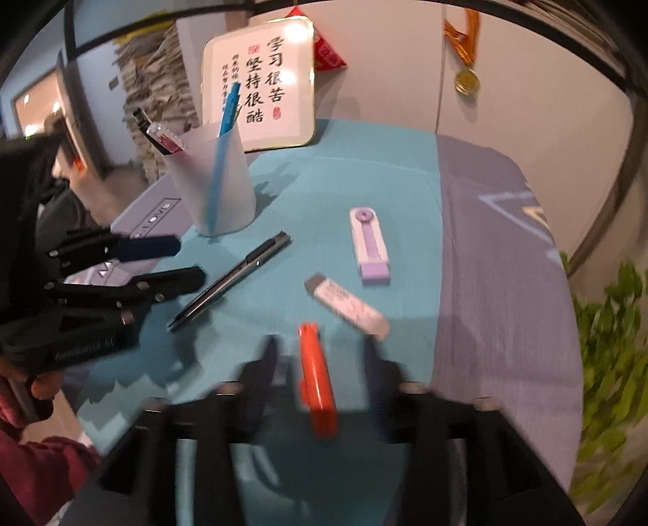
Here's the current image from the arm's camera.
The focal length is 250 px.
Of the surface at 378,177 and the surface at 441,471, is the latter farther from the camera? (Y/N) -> N.
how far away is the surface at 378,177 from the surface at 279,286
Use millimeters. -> About 181 mm.
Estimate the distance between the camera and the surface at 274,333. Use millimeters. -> About 161 mm.
